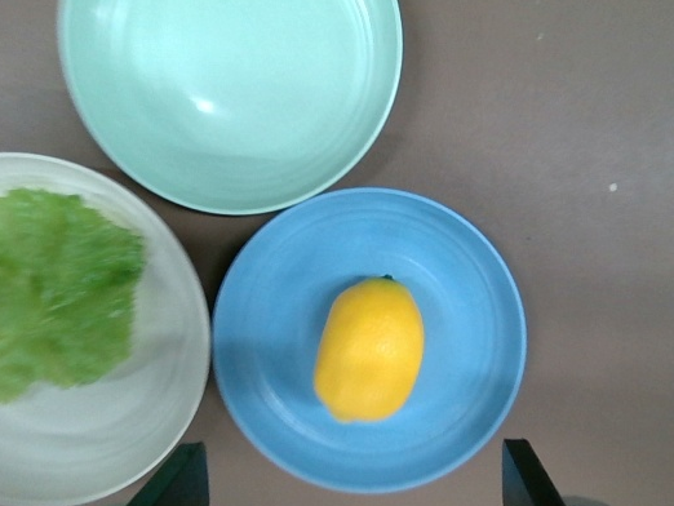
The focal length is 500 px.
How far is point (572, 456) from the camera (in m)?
0.36
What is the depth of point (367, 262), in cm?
32.8
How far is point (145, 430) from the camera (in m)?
0.33
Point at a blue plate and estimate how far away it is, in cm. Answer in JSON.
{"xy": [482, 279], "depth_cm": 31.9}
